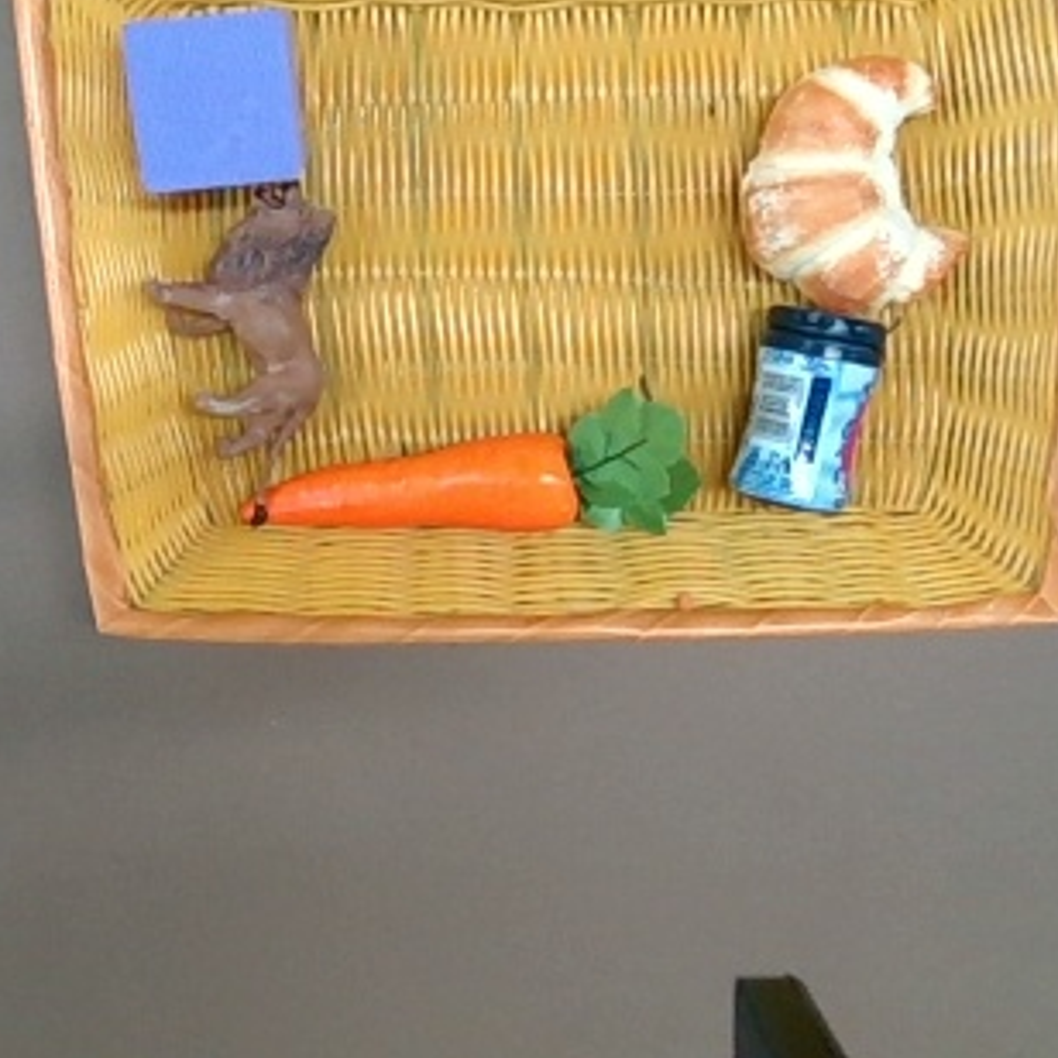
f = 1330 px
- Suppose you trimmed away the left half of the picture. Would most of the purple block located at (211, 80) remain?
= no
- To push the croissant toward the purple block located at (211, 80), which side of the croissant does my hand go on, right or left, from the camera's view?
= right
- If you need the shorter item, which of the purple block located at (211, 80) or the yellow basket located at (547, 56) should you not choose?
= the yellow basket
